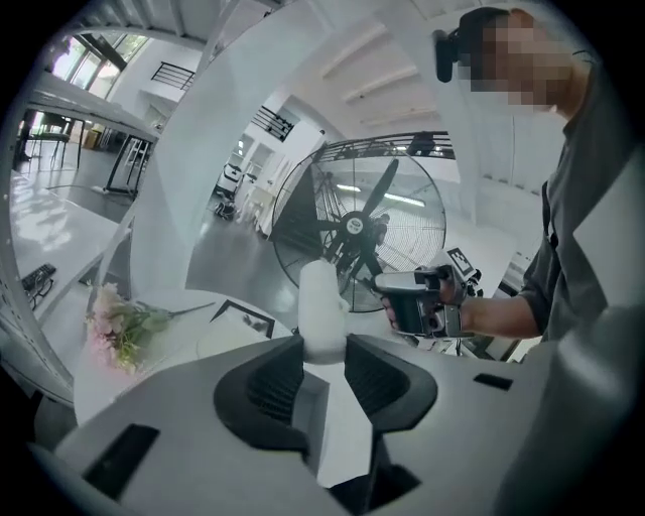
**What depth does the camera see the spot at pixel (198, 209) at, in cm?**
45.1 cm.

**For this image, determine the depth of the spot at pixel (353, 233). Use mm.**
606 mm.

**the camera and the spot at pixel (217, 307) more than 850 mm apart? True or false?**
False.

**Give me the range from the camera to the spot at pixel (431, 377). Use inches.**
1.8 in.

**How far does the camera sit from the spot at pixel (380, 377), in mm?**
67 mm.

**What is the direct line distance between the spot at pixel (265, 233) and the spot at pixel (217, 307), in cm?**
235.3 cm.

